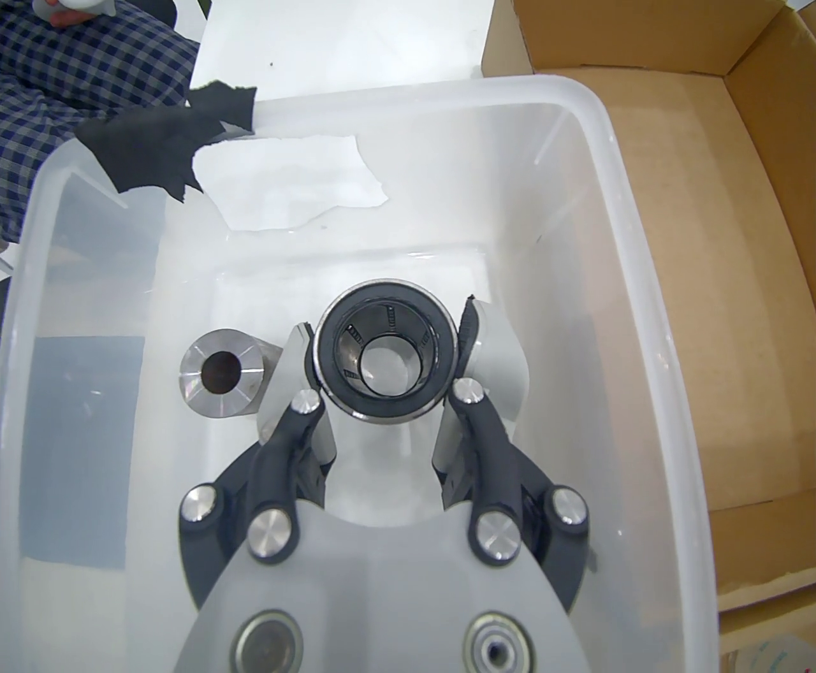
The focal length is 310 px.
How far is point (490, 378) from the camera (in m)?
0.098
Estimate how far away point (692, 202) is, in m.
0.186
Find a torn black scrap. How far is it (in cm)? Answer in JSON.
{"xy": [160, 139], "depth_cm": 10.1}
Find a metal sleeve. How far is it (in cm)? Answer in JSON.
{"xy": [220, 375], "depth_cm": 12.9}
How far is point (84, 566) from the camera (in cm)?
13.4
